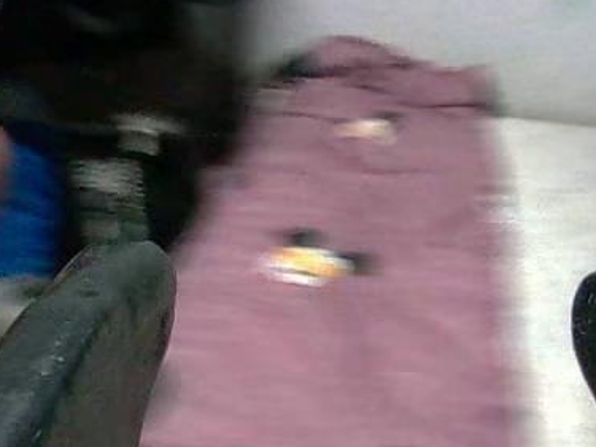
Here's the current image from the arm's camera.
Seen from the camera, the cloth at 366,342 lies at a depth of 654 mm.
The depth of the surface at 197,388 is 586 mm.
The distance of the surface at 488,325 from the cloth at 366,342 is about 133 mm.
Between the surface at 158,296 and the surface at 545,287, the one closer to the camera is the surface at 158,296.
The range from the camera to the surface at 488,325 is 668 mm.
